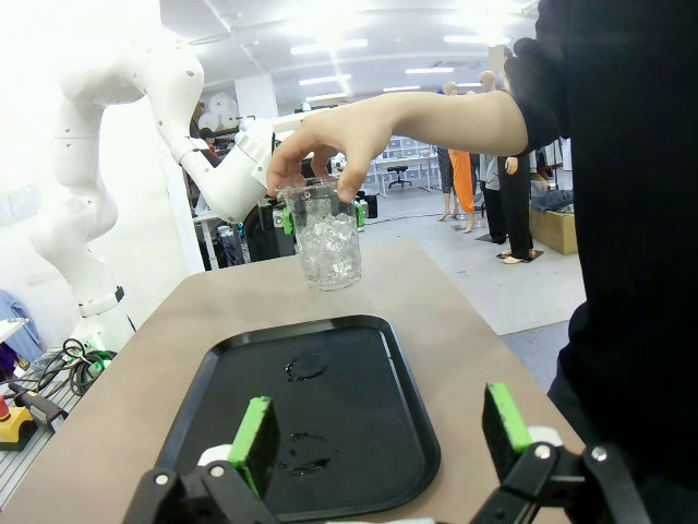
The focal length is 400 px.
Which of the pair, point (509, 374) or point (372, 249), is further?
point (372, 249)

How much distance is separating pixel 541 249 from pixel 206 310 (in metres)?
3.641

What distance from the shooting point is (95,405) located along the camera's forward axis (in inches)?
17.40

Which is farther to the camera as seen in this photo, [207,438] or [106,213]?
[106,213]

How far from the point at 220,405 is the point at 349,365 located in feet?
0.504

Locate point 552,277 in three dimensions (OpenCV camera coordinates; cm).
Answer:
(170.4, 2.3, 289.8)

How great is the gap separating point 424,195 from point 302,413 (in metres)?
5.799

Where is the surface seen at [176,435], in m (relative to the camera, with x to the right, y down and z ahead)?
(-0.165, 0.160, 0.353)

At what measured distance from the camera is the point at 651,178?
0.239 meters

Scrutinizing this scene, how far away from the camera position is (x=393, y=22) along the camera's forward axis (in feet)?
13.553

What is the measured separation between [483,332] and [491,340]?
21 mm

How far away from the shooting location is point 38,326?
193.3cm

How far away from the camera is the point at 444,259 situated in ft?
12.319

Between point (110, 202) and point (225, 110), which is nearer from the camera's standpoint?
point (110, 202)

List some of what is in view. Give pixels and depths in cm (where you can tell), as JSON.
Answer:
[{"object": "tray", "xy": [326, 415], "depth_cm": 37.1}, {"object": "cup", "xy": [326, 245]}]

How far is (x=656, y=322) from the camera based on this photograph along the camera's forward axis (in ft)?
0.895

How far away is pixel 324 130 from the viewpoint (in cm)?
37.1

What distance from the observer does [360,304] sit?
0.612 metres
